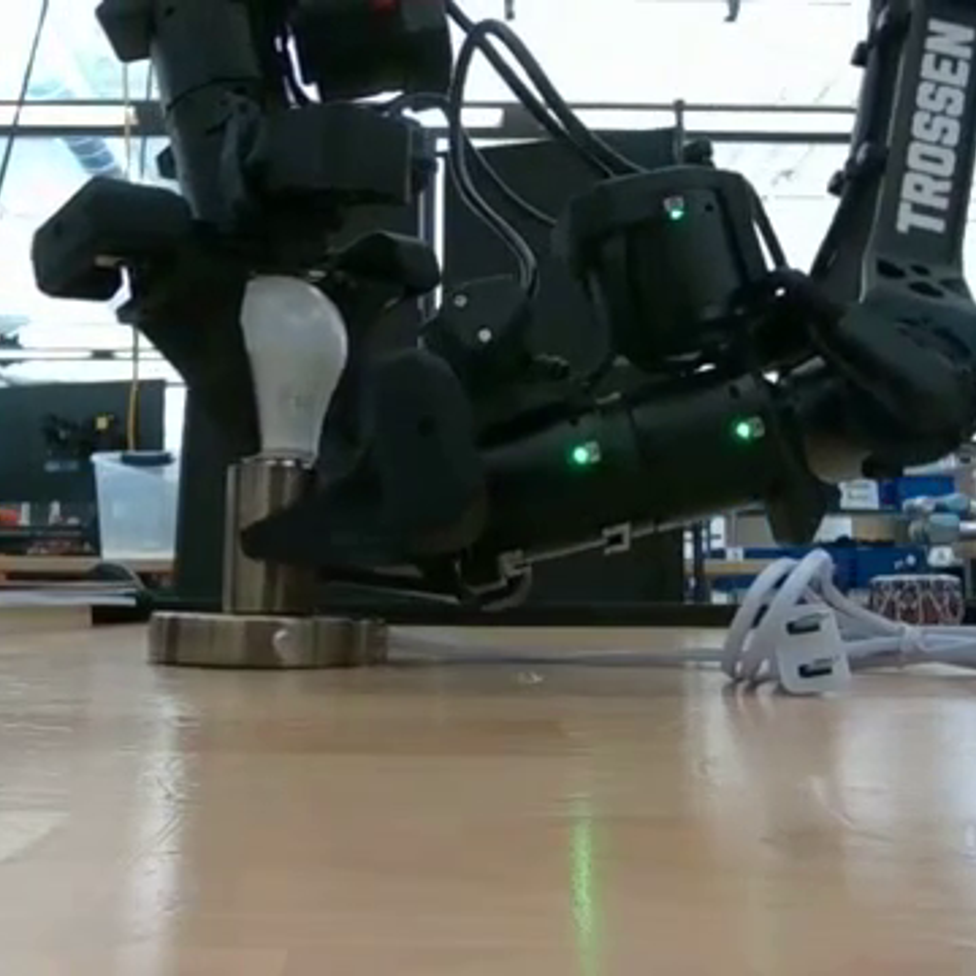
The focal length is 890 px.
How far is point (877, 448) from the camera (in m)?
0.324
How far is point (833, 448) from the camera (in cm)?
34.0
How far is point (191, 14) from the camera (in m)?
0.375
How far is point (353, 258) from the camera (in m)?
0.432
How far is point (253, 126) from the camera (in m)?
0.360
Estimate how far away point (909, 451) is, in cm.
32.5
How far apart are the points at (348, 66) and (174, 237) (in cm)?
13.0
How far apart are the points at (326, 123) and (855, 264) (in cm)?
21.5
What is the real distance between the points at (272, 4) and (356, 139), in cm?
12.1
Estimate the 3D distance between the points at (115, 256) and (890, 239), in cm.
29.7
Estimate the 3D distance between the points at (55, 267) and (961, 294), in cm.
33.9
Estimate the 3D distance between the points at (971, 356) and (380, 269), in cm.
26.0
